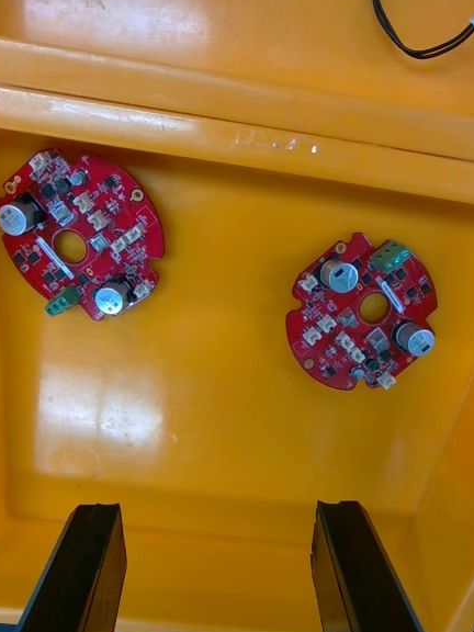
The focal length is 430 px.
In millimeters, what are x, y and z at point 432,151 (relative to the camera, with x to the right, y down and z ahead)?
(76, -63, 168)

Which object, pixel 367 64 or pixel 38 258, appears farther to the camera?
pixel 38 258

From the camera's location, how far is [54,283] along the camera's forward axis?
0.244 meters

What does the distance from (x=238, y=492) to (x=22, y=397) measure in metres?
0.164

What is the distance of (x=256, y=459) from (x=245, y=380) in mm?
64

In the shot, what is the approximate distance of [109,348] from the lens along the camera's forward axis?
0.871 ft

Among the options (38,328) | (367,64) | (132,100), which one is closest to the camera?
(132,100)

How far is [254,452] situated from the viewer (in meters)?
0.300

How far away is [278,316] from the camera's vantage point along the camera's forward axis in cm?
26.1

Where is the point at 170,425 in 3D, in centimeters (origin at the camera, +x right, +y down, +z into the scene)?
(-4.5, 7.3, 28.9)

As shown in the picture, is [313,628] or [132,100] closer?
[132,100]

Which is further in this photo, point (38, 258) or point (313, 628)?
point (313, 628)

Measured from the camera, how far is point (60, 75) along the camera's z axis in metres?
0.152

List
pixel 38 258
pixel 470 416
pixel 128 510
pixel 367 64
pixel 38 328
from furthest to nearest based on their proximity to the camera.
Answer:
pixel 128 510 > pixel 470 416 > pixel 38 328 > pixel 38 258 > pixel 367 64

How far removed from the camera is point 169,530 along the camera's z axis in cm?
32.6

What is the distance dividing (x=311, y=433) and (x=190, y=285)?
0.433ft

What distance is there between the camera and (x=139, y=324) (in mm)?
260

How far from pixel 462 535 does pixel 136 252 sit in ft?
0.869

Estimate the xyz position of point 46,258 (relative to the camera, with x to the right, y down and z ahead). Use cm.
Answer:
(-10.7, -3.2, 23.8)

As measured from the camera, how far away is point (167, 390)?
0.912ft

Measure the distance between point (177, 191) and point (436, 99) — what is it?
0.140 meters

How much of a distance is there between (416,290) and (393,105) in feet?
0.398

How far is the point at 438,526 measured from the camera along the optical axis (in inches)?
11.79
